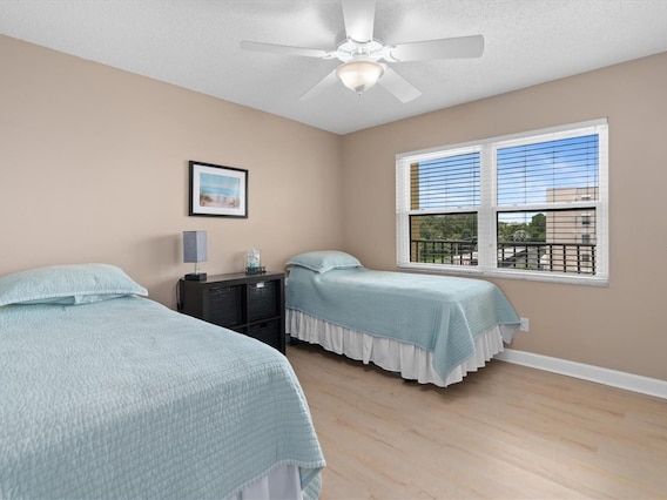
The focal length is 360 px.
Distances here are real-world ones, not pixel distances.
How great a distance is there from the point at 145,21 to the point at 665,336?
4080 millimetres

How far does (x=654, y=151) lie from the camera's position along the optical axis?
103 inches

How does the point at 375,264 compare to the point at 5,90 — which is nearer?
the point at 5,90

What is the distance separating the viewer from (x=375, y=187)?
14.4ft

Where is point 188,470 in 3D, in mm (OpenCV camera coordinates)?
(-424, 645, 1070)

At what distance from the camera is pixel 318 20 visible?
2.16 metres

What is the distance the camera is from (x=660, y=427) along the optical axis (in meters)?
2.17

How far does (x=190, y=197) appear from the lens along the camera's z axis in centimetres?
326

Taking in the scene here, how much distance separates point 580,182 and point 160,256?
3584mm

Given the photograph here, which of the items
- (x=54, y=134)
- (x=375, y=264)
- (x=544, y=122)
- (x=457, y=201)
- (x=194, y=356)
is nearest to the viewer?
(x=194, y=356)

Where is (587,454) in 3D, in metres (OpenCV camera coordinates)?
(1.35, 1.09, 1.92)

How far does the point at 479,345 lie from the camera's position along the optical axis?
114 inches

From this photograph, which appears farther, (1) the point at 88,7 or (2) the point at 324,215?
(2) the point at 324,215

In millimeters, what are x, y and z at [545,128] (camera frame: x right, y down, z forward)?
(1820, -1043, 3103)

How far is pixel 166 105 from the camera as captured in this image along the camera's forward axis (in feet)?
10.2

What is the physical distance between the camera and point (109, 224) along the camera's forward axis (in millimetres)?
2810

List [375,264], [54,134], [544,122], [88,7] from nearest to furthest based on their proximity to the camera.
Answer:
[88,7], [54,134], [544,122], [375,264]

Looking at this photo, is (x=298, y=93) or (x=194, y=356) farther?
(x=298, y=93)

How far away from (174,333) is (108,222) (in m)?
1.69

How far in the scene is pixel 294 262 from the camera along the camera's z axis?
3915 millimetres

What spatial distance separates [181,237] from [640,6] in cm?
354

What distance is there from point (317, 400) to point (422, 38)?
256cm

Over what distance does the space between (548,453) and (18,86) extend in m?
3.92
